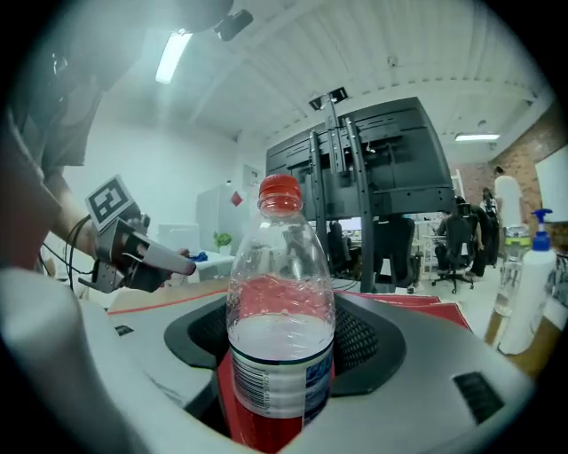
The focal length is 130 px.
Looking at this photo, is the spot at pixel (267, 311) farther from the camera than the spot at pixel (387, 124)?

no

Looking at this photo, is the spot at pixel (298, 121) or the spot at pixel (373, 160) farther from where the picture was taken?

spot at pixel (298, 121)

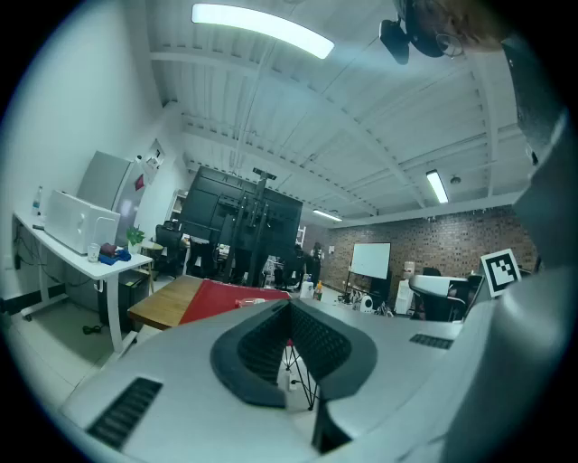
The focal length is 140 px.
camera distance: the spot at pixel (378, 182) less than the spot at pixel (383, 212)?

yes

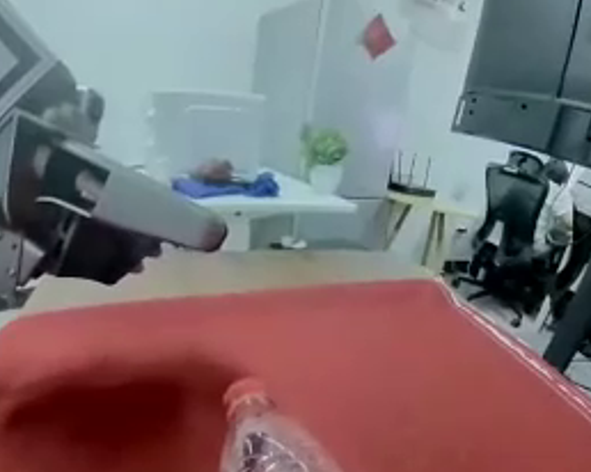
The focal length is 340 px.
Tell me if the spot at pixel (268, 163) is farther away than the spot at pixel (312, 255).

yes

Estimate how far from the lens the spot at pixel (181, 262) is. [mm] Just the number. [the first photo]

172

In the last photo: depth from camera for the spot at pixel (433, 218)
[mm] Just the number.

2212

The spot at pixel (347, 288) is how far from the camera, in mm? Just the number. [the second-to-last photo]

4099

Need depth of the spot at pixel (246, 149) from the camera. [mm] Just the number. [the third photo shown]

1078

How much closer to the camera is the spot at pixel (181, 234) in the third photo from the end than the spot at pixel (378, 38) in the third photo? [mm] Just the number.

670

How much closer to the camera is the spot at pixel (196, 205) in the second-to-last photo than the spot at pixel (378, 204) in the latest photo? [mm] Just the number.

805

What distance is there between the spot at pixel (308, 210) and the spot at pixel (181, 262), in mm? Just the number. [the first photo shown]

731

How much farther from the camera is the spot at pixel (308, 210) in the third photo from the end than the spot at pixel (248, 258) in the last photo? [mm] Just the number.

232

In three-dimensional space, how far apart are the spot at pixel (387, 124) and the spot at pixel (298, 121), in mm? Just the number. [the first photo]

2343

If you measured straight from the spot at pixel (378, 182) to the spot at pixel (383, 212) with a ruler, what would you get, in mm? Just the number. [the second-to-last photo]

1744

